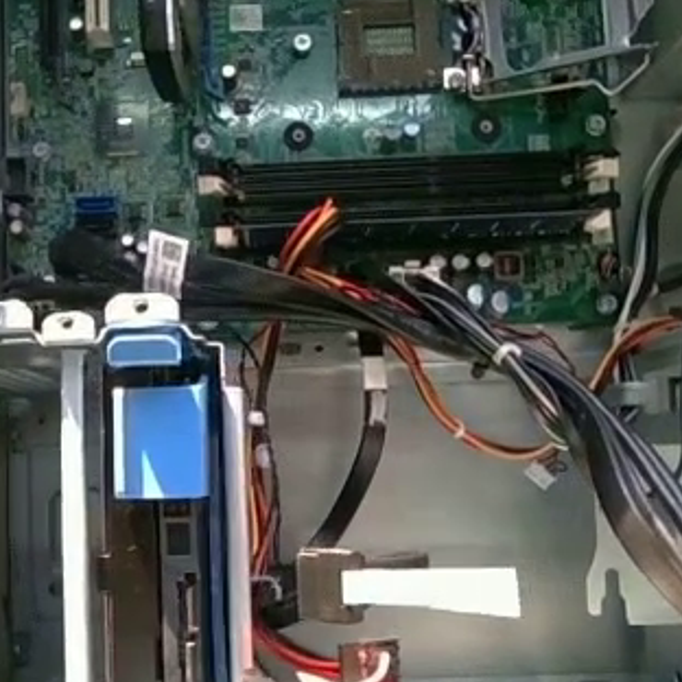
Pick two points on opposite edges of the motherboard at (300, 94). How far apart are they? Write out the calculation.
True size ~ 24.2 cm
Endpoints: (7, 90), (608, 99)
Size in pixels = sqrt((608 - 7)**2 + (99 - 90)**2) = 601 px
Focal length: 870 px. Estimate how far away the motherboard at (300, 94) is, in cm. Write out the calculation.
Depth = focal length * true size / size in pixels = 870 * 24.2 / 601 = 35.0 cm
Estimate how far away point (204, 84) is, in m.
0.349
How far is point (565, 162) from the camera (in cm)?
33.6
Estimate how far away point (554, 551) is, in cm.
35.2
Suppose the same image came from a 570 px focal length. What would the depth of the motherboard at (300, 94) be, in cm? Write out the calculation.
Depth = focal length * true size / size in pixels = 570 * 24.2 / 601 = 23.0 cm
